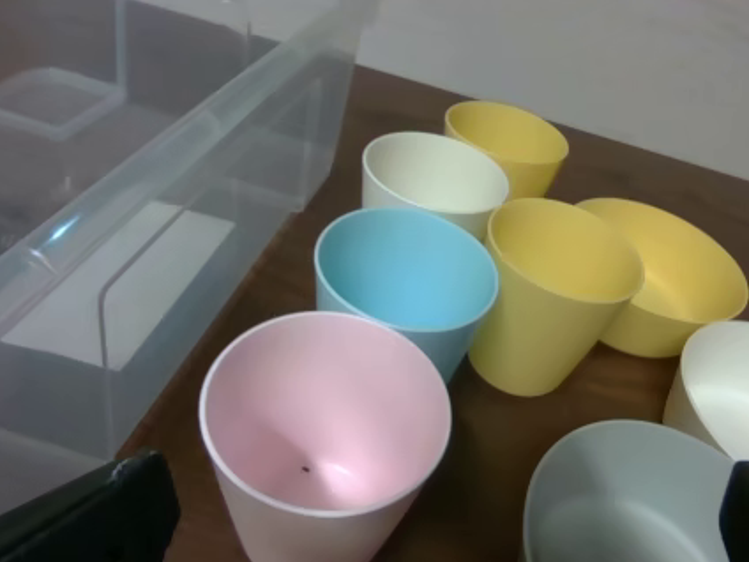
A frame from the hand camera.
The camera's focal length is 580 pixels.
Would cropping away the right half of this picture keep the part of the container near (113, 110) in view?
yes
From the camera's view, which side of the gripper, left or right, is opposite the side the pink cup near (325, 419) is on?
right
